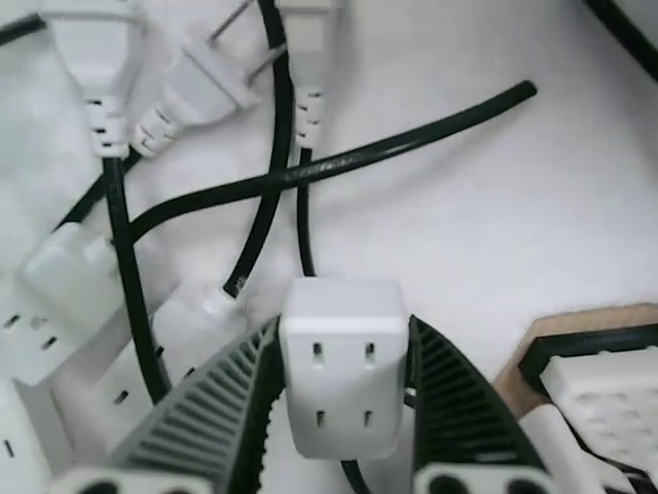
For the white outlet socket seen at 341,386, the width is 3 centimeters.
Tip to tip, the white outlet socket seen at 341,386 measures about 5 centimeters.
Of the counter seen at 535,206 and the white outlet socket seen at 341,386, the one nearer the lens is the white outlet socket.
